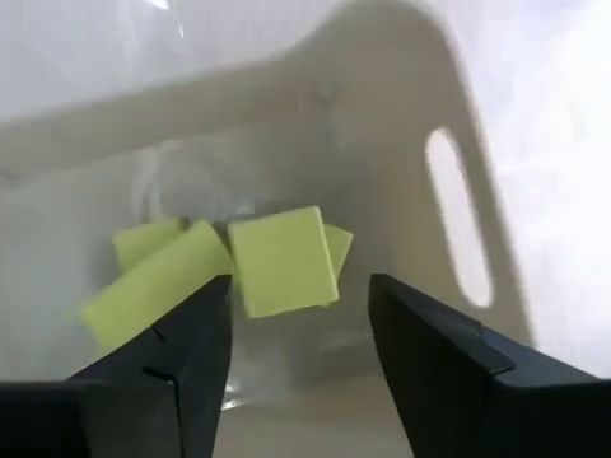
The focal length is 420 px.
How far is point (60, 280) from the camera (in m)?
0.19
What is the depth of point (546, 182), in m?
0.20
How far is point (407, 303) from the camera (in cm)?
8.7
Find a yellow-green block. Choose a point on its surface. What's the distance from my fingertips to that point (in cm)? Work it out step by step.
Where the fingertips would meet: pixel (311, 295), depth ≈ 10.9 cm
Yellow-green block: pixel (191, 260), depth ≈ 15.9 cm
Ahead = object depth − fingertip depth = 15.9 − 10.9 = 5.0 cm
Right of the fingertips ≈ -4.1 cm
Down from the fingertips ≈ -0.5 cm
Total distance = √(ahead² + right² + down²) = √(5.0² + (-4.1)² + (-0.5)²) = 6.5 cm
